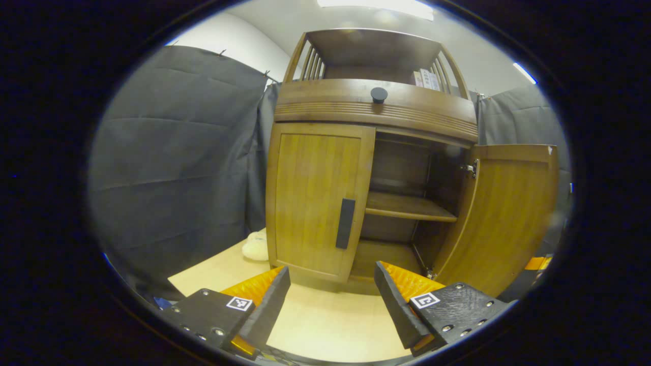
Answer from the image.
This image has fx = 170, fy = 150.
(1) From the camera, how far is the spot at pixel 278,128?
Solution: 416 millimetres
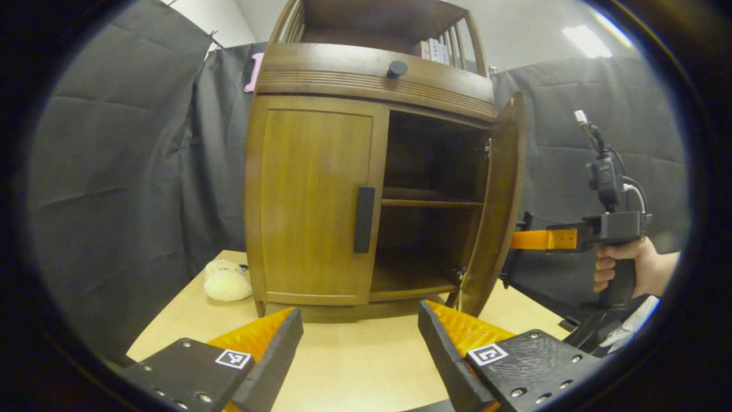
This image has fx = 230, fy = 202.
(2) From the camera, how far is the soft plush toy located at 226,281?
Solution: 546 millimetres
